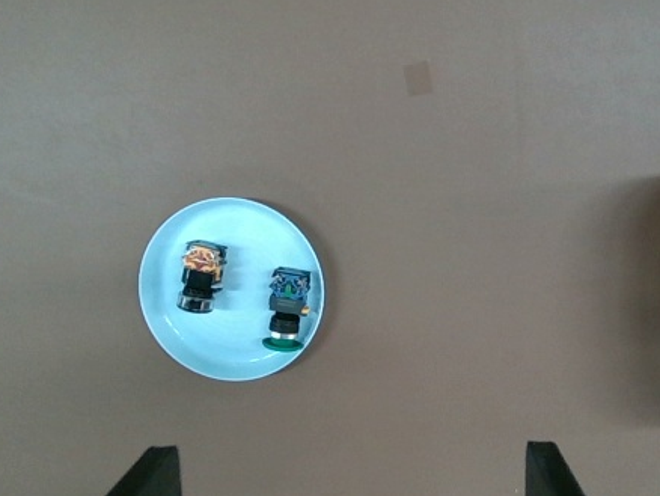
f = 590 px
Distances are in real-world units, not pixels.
Operator: How far from pixel (154, 434) is pixel (470, 401)?
Robot: 33.4 cm.
Operator: is pixel (154, 434) closer than 100 cm to the camera
(Y/N)
Robot: Y.
Operator: For this image, is pixel (452, 187) less than 100 cm away from the camera? (Y/N)
Robot: Y.
Operator: Is pixel (466, 317) less than 30 cm from the camera? (Y/N)
Robot: N.
Operator: Find the distance between pixel (443, 67) and the camera.
Robot: 54.3 cm.
Operator: Tell me how far into the scene pixel (470, 401) sits, measured from the camera.
Robot: 58.7 cm.
Operator: Can you tell how far pixel (508, 61) is from the camera?
Robot: 53.4 cm.
